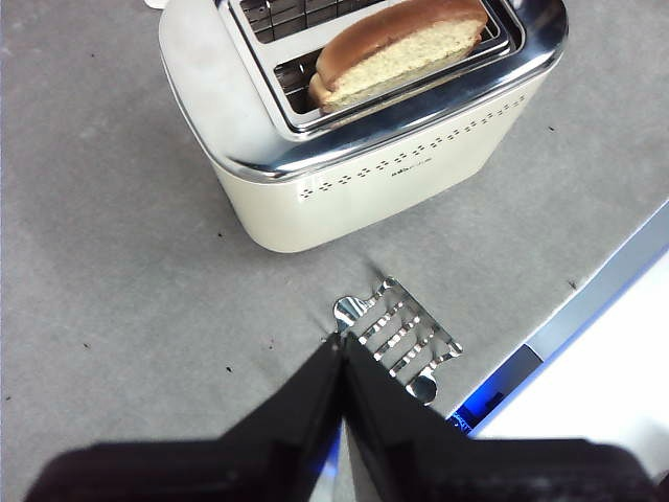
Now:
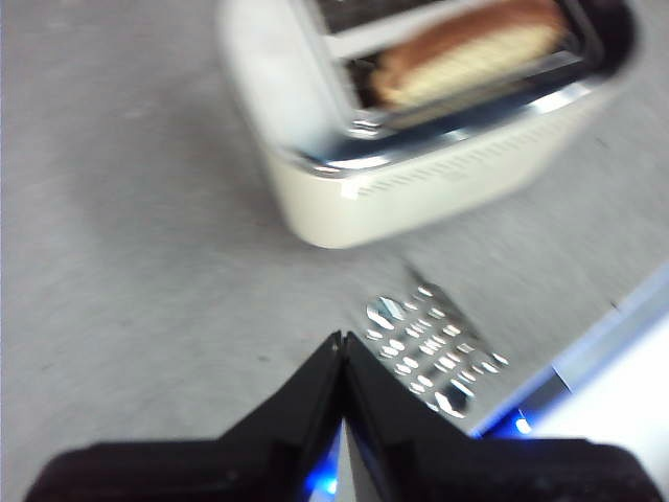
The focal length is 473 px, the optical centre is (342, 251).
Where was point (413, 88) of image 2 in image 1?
[348, 88]
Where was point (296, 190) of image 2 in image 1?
[246, 198]
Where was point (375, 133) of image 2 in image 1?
[316, 135]
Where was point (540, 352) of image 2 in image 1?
[505, 337]
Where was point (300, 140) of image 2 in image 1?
[240, 148]
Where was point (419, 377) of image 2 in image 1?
hidden
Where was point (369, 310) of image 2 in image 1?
[336, 310]
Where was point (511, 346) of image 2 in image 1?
[476, 333]
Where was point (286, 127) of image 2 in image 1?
[226, 135]
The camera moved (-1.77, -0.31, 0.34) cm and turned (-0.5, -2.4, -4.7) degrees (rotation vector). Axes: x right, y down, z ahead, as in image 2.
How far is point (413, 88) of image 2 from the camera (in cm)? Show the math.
Same point in image 1: (348, 88)
Lens distortion: small
With the camera's turn undone = (348, 88) rotated by (0.5, 2.4, 4.7) degrees = (381, 85)
Parallax in x = 381 - 413 = -32 px
Pixels from centre = 381 - 342 = 39 px
Depth = (focal length * move right - pixels from centre * move ahead) / parallax = (473 * (-1.77) - 39 * 0.34) / (-32) = (-837.21 - 13.26) / (-32) = -850.47 / (-32) = 26.6 cm
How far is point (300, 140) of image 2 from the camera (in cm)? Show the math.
Same point in image 1: (240, 148)
Lens distortion: small
With the camera's turn undone = (240, 148) rotated by (0.5, 2.4, 4.7) degrees = (269, 137)
Parallax in x = 269 - 300 = -31 px
Pixels from centre = 269 - 342 = -73 px
Depth = (focal length * move right - pixels from centre * move ahead) / parallax = (473 * (-1.77) - (-73) * 0.34) / (-31) = (-837.21 - (-24.82)) / (-31) = -812.39 / (-31) = 26.2 cm
